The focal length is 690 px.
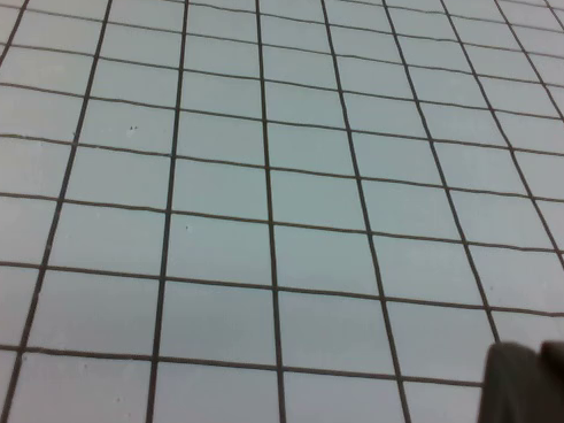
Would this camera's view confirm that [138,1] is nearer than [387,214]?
No

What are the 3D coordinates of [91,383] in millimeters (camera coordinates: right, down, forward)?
(-72, 65, 264)

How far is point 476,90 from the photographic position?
1.563ft

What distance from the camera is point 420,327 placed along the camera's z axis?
32.1 cm

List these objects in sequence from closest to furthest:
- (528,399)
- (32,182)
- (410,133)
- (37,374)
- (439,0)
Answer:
(528,399) → (37,374) → (32,182) → (410,133) → (439,0)

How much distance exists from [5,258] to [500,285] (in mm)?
234

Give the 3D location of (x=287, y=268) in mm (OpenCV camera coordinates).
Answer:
(3, 27, 327)

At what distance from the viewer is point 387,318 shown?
1.049 ft

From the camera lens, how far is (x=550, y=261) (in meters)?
0.373

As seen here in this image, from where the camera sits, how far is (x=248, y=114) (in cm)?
40.3

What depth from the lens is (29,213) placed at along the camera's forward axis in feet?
1.029

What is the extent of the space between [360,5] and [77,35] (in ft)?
0.708

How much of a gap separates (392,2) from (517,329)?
0.298 m

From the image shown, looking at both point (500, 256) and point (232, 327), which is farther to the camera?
point (500, 256)

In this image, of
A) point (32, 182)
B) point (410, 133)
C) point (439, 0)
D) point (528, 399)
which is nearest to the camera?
point (528, 399)

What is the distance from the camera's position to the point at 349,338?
0.307 m

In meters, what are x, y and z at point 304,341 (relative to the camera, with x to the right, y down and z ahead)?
(0.010, 0.056, 0.300)

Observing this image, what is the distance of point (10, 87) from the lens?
0.370m

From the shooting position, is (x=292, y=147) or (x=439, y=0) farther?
(x=439, y=0)

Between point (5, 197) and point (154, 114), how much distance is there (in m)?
0.099

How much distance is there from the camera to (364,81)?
1.491 feet

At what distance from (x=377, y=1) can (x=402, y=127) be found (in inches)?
5.95

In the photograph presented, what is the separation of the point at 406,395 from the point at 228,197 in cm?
12.9
